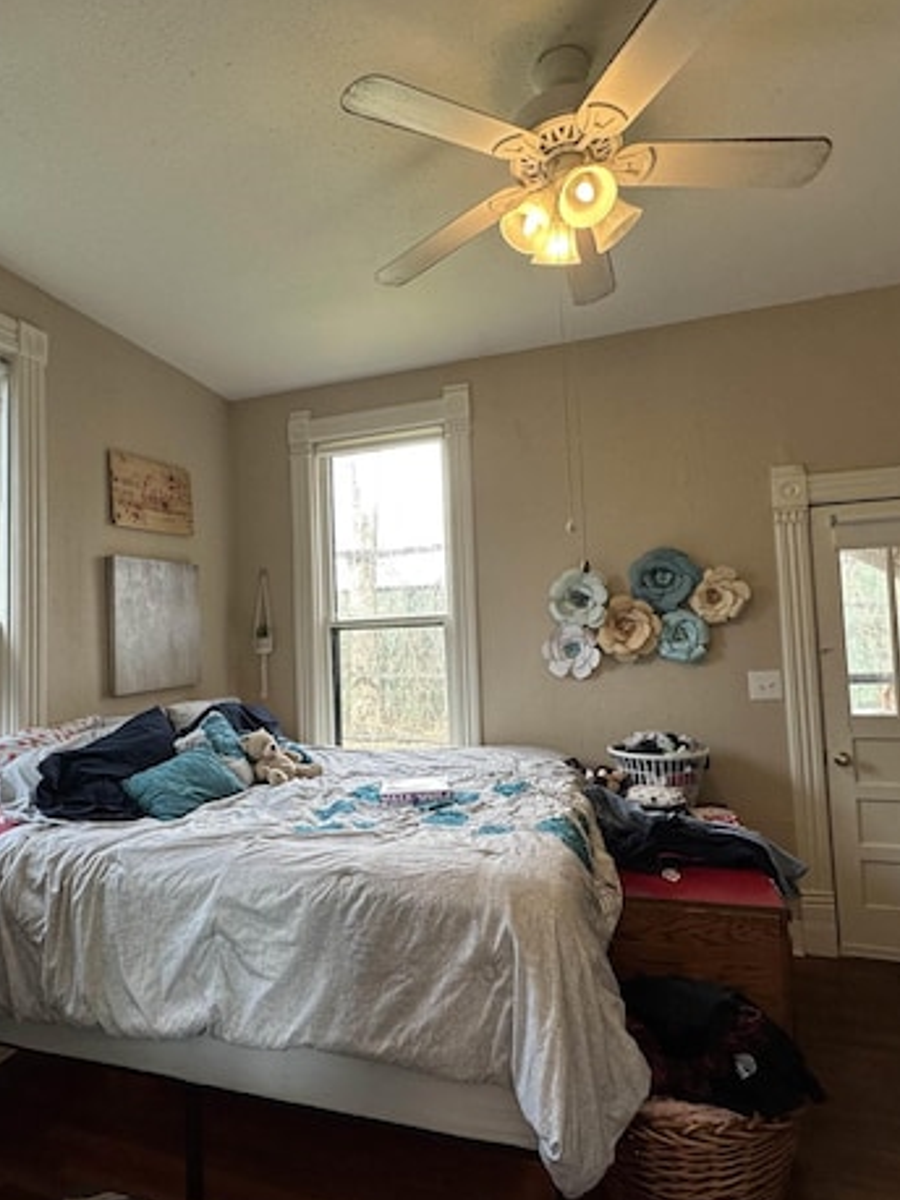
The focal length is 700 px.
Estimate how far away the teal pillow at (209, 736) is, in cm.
270.9
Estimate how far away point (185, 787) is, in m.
2.303
